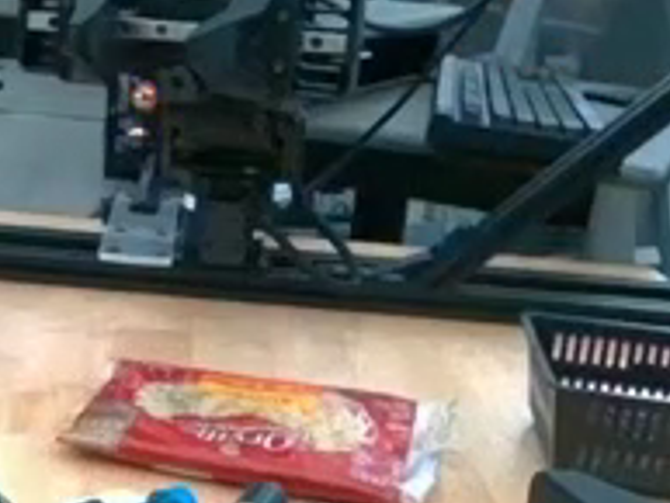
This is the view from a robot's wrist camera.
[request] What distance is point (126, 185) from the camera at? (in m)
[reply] Maybe 0.93 m.
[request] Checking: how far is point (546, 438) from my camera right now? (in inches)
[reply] Maybe 22 in.
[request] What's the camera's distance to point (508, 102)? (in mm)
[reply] Looks like 1063 mm.
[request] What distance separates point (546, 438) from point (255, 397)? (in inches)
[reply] Somewhere around 6 in.
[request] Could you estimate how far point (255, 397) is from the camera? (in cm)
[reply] The camera is 57 cm from point (255, 397).
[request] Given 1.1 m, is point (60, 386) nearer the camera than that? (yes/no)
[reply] yes
